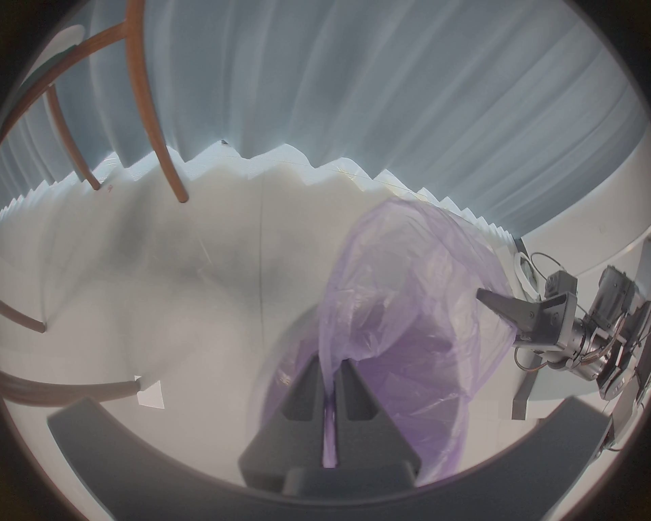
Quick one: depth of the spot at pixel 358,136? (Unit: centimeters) Relative to the camera, the spot at pixel 358,136 sits at a depth of 46.6 centimeters.
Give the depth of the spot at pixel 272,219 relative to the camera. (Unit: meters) The estimated depth of the spot at pixel 272,219 from the camera is 0.409 meters.
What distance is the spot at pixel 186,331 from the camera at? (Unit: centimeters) In camera coordinates, the spot at pixel 186,331 has a depth of 25.8 centimeters.
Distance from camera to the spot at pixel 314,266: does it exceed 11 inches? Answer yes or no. Yes
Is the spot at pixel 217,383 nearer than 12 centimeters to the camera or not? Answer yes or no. No
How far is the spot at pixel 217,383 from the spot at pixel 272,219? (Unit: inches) In the real scene, the spot at pixel 217,383 and the spot at pixel 272,219 are separated by 14.4 inches, point to point.
